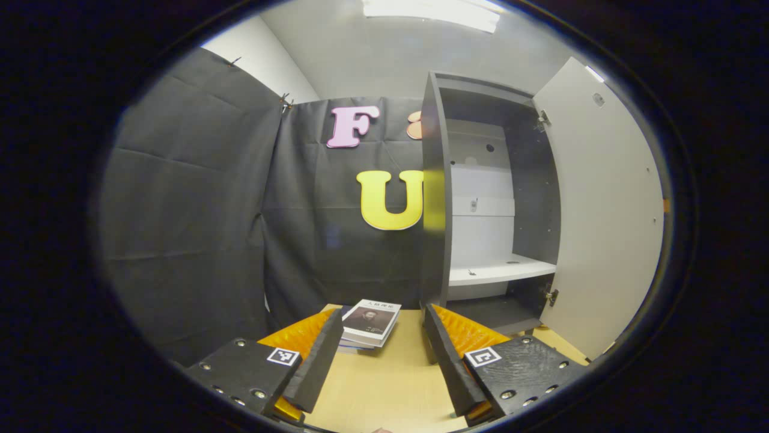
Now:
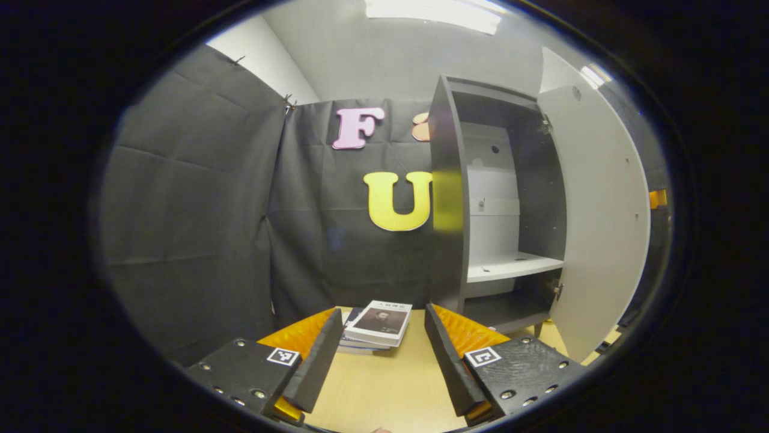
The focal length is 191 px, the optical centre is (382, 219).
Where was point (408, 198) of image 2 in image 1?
[401, 197]
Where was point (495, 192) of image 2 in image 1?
[488, 192]
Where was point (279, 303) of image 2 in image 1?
[272, 300]
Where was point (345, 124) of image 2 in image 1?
[340, 123]
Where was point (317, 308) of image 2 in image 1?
[311, 306]
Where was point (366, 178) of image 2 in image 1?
[359, 176]
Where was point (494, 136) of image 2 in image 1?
[490, 134]
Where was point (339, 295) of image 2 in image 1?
[331, 293]
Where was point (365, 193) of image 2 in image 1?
[358, 192]
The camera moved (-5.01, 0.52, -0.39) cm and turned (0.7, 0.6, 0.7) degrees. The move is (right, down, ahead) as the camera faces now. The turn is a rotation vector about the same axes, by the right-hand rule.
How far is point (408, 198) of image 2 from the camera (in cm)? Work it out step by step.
Match in image 1: (401, 197)
Lens distortion: small
With the camera's turn undone = (401, 197) rotated by (-0.7, -0.6, -0.7) degrees = (399, 199)
Disparity in x = 399 − 408 = -9 px, too small to triangulate
Depth by eye ≈ 97.3 cm
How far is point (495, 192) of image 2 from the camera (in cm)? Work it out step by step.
Match in image 1: (488, 192)
Lens distortion: too large to triangulate
Depth by eye ≈ 71.4 cm
